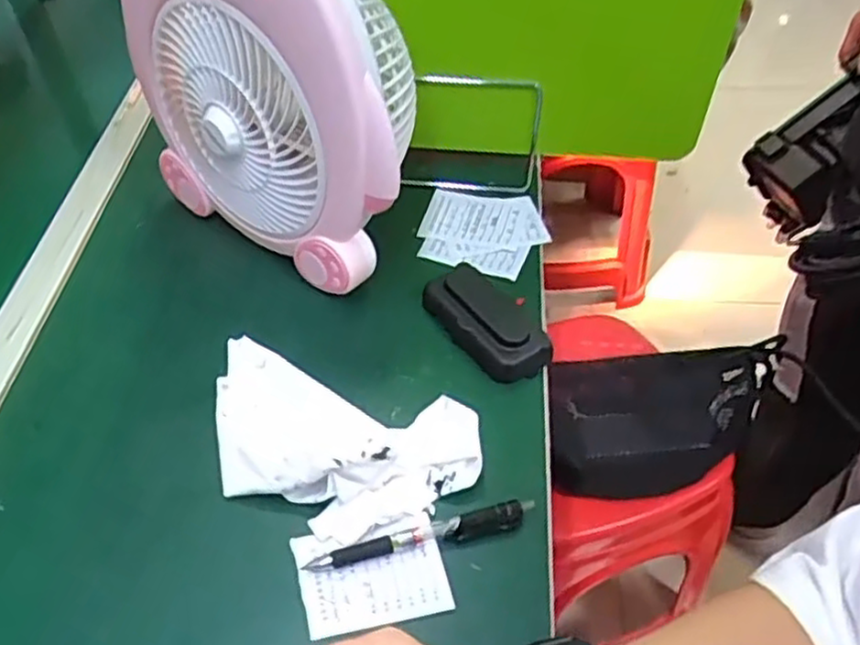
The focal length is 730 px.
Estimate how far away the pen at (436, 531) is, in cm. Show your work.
Edge pixels: (304, 569), (534, 506)
Actual size parallel to the image plane ≈ 14.7 cm
Apparent size = √((534 - 304)² + (569 - 506)²) = 238 px
Distance = focal length · actual size / apparent size = 730 · 14.7 / 238 = 45.1 cm
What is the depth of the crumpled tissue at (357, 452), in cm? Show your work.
Edge pixels: (215, 397), (480, 476)
Actual size parallel to the image plane ≈ 18.6 cm
Apparent size = √((480 - 215)² + (476 - 397)²) = 277 px
Distance = focal length · actual size / apparent size = 730 · 18.6 / 277 = 49.0 cm
